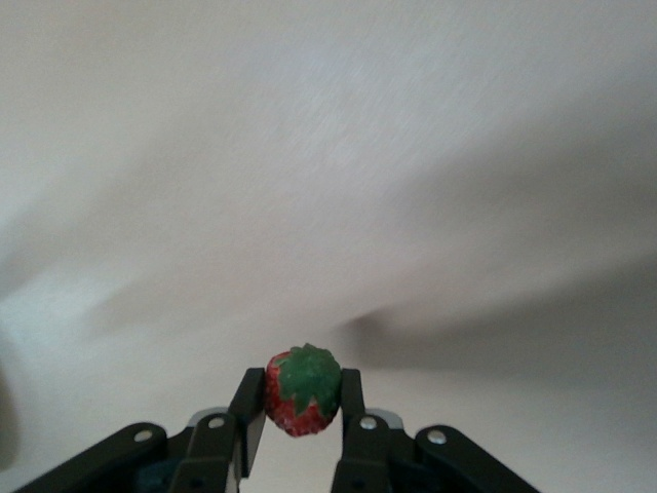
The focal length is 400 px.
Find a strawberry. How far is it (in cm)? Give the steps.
Location: (303, 392)
Edge pixels: (301, 436), (304, 345)
Size in the image = sqrt((304 - 301)**2 + (436 - 345)**2) = 91 px
True size ~ 3.2 cm
Depth = focal length * true size / size in the image = 400 * 3.2 / 91 = 14.1 cm
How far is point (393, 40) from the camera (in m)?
0.164
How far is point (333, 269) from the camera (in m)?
0.200
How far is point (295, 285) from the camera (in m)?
0.210
